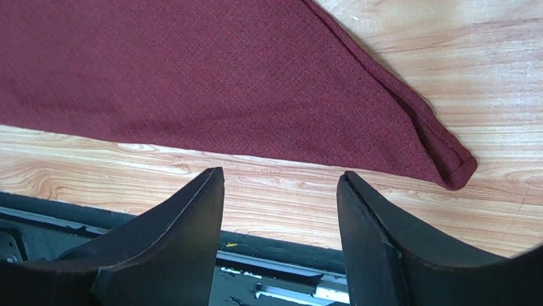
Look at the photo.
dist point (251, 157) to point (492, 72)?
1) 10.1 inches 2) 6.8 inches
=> 2
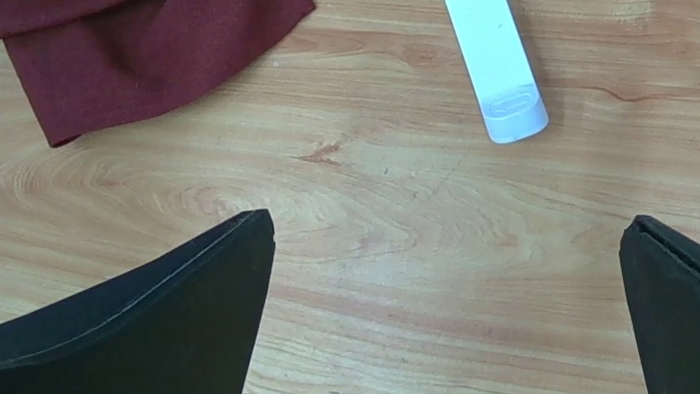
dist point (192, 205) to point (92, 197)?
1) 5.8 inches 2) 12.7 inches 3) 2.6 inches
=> 3
